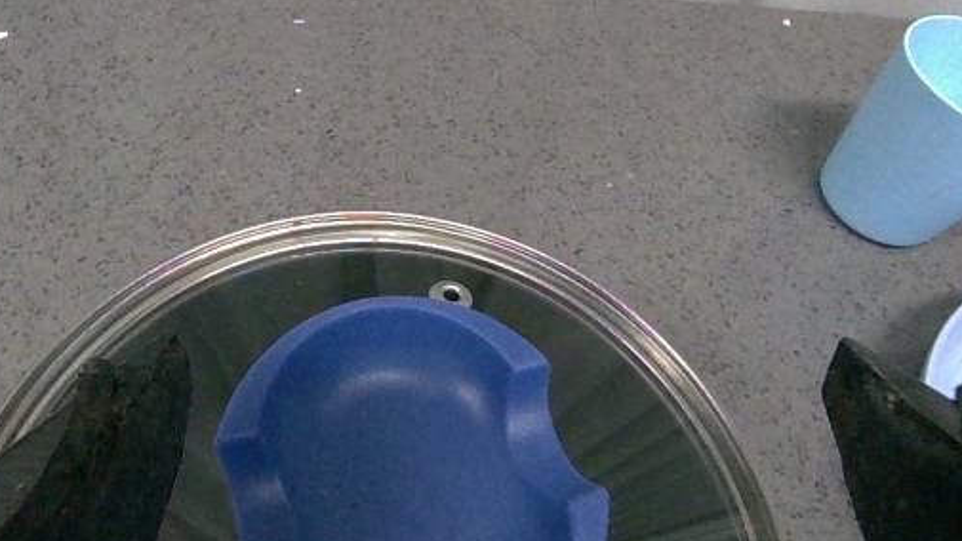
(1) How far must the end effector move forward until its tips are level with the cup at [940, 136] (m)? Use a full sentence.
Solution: Only counting the approach direction, the cup at [940, 136] is forward of the fingertip plane by 0.196 metres.
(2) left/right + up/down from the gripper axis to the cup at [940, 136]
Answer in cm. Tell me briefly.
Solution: Shift 19.2 centimetres right and 5.1 centimetres down.
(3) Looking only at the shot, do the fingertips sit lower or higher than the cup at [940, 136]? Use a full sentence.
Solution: In the shot, the fingertips appear lower than the cup at [940, 136].
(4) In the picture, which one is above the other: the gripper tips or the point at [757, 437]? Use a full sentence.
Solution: The gripper tips appear above the point at [757, 437] in the picture.
